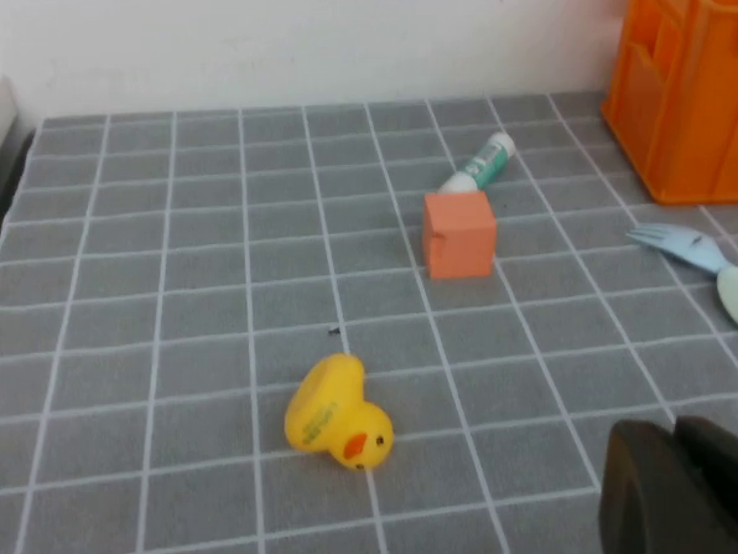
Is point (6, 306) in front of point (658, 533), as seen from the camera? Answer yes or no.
No.
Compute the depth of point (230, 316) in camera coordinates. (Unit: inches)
16.7 in.
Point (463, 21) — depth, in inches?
23.2 in.
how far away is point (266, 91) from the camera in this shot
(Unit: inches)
24.1 in.
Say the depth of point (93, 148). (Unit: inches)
22.5 in.
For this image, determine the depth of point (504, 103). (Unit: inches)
24.4 in.
